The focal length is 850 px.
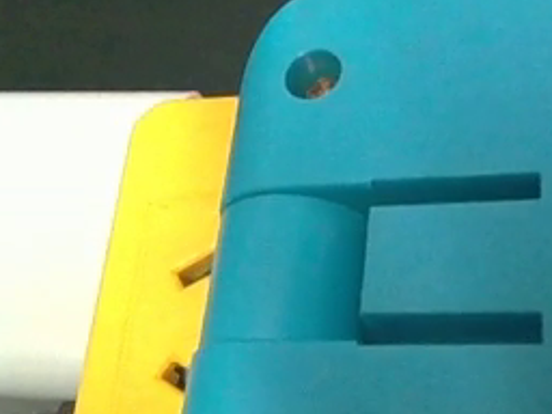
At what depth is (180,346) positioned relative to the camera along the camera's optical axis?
0.091 meters

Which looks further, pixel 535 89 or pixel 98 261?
pixel 98 261

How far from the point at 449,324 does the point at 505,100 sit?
0.021m

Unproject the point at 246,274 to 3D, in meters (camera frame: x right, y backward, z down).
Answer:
(-0.002, -0.076, 0.006)

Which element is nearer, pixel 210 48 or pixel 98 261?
pixel 98 261

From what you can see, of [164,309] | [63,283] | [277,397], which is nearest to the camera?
[277,397]

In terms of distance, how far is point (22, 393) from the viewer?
0.122 metres

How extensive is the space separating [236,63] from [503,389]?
150 millimetres

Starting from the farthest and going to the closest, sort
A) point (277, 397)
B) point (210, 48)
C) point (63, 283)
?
point (210, 48) > point (63, 283) > point (277, 397)

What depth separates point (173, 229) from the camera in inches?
3.83

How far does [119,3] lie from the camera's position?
0.646 feet

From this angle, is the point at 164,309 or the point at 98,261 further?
the point at 98,261

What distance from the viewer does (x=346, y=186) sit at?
2.98 inches

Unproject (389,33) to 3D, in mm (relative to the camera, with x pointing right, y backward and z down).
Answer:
(11, -82, -17)

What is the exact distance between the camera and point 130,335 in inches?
3.68

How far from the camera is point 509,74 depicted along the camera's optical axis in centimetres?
7.5

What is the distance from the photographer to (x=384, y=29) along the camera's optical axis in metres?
0.082

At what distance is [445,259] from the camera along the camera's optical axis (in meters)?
0.069

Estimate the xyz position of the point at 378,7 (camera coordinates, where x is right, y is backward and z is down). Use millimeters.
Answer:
(10, -84, -20)
